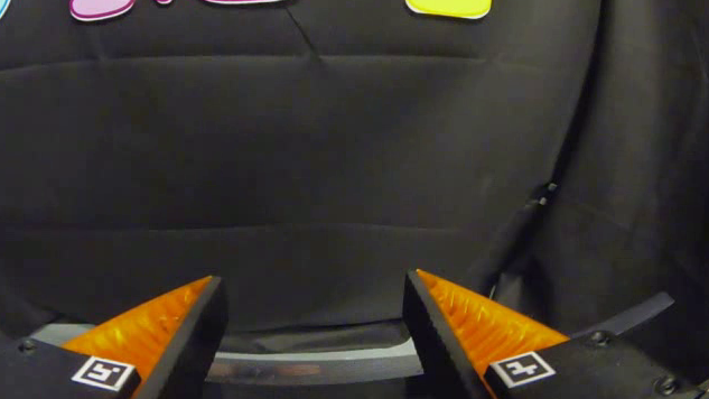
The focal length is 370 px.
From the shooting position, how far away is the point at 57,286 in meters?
0.656

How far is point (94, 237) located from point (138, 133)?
289 mm

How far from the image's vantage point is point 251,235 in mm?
663

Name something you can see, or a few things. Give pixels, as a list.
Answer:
- washer (310, 393)

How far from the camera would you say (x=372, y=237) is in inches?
28.59

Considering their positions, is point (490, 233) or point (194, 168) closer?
point (194, 168)

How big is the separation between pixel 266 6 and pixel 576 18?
1.896 ft

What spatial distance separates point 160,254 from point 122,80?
0.394 metres

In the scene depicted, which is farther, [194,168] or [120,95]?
[194,168]

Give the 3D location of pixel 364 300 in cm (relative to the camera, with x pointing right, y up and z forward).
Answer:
(2.8, -27.9, 84.6)

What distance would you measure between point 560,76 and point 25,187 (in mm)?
1076

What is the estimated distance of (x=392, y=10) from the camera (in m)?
0.473

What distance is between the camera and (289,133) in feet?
1.834

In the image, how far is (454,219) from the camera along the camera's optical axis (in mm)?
750

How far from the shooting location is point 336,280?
78.1 centimetres

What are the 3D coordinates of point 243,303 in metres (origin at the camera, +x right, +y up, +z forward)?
(-0.239, -0.275, 0.772)

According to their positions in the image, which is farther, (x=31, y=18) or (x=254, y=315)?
(x=254, y=315)

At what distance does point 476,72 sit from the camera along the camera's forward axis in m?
0.563
